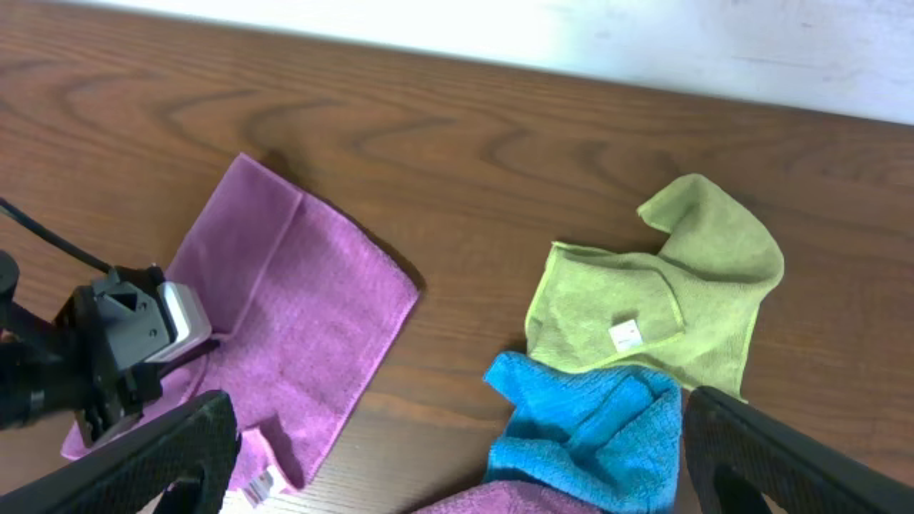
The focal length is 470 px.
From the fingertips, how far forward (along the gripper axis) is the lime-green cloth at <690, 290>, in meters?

about 0.249 m

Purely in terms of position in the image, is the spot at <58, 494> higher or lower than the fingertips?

lower

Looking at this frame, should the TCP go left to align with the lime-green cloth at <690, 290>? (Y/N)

N

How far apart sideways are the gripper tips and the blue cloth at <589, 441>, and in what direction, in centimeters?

10.9 cm to the right

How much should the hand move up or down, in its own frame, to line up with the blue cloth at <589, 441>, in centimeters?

22.2 cm down

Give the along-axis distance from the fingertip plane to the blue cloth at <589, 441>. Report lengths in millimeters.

about 207 mm

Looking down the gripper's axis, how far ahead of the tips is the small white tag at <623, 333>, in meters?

about 0.243 m

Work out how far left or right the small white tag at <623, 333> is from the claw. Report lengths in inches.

5.4 in to the right

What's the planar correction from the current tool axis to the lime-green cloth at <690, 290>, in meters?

0.186 m to the right, 0.106 m down

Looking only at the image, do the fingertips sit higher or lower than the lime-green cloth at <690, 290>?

lower

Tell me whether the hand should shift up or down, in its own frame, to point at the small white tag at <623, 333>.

down

